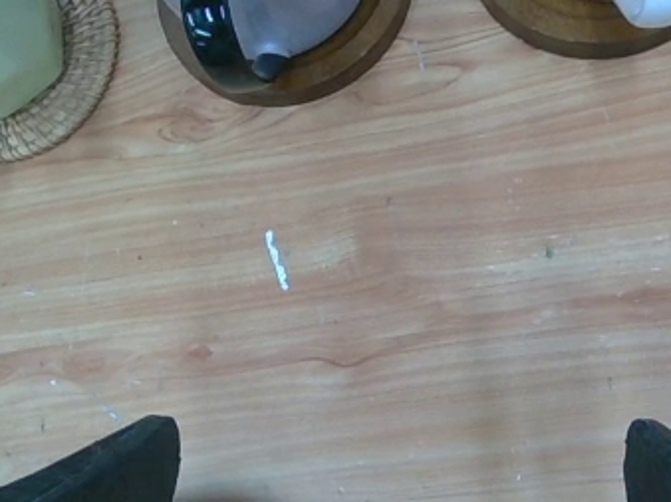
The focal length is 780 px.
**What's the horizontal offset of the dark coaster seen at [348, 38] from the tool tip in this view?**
Around 2.7 centimetres to the left.

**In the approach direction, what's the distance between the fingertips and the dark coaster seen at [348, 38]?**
Roughly 21.3 centimetres ahead of the tips.

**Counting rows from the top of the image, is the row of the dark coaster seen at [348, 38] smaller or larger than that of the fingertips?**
The row number is smaller for the dark coaster seen at [348, 38].

